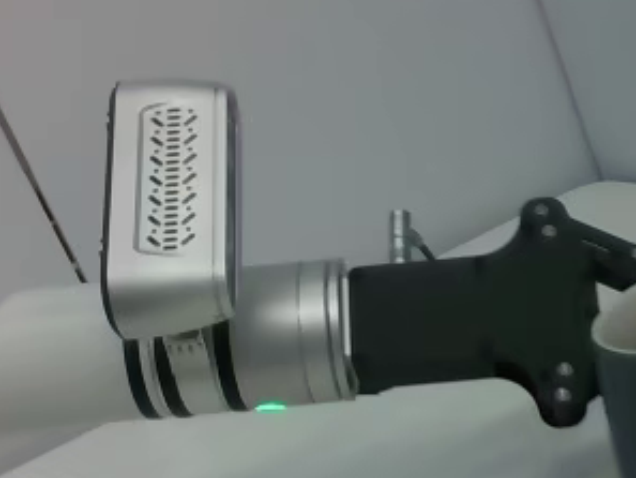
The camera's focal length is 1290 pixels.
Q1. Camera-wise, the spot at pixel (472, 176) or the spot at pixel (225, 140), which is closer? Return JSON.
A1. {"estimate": "spot at pixel (225, 140)"}

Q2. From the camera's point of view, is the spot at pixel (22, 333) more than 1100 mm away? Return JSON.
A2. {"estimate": false}

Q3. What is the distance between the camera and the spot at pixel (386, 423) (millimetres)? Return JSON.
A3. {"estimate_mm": 679}

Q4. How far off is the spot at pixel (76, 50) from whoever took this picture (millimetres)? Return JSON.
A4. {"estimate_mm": 834}

